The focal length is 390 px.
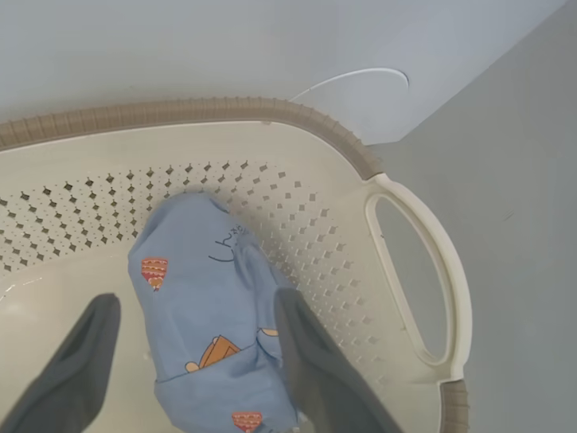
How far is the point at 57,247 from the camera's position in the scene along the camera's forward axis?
257 mm

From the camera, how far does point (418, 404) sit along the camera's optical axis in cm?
21.7

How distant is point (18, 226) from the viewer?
0.220 metres

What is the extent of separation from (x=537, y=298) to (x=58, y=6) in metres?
0.470

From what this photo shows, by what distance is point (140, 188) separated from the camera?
241mm

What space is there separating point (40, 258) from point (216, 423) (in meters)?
0.170

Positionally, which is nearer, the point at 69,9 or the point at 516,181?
the point at 69,9

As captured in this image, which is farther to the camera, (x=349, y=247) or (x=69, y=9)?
(x=349, y=247)

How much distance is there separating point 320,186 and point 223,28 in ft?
0.358

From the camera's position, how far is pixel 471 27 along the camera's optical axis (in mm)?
251

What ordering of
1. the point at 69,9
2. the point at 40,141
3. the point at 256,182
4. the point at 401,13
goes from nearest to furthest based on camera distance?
1. the point at 69,9
2. the point at 40,141
3. the point at 401,13
4. the point at 256,182

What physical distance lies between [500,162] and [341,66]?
29.9 centimetres

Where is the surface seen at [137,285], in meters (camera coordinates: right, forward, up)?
(-0.093, 0.229, -0.043)

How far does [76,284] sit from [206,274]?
12.2 cm

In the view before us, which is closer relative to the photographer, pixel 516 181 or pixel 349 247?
pixel 349 247

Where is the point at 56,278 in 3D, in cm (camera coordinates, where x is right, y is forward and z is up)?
(-17.3, 26.6, -4.6)

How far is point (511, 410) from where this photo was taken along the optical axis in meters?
0.382

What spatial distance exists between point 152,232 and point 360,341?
0.146 meters

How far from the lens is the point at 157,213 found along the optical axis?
9.44 inches

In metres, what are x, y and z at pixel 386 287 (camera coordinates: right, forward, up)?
(0.053, 0.234, -0.040)

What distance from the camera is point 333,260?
26.4 cm

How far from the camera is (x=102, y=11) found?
0.473 ft

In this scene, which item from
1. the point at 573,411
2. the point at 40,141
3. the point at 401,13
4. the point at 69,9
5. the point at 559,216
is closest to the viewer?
the point at 69,9
